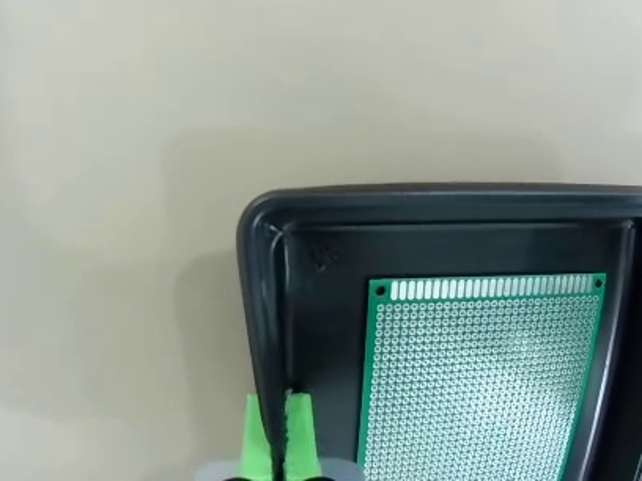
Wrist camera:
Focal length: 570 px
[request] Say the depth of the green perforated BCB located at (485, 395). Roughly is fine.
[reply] Roughly 16 centimetres.
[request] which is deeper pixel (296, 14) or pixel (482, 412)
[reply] Pixel (482, 412).
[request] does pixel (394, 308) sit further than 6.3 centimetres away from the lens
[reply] Yep.
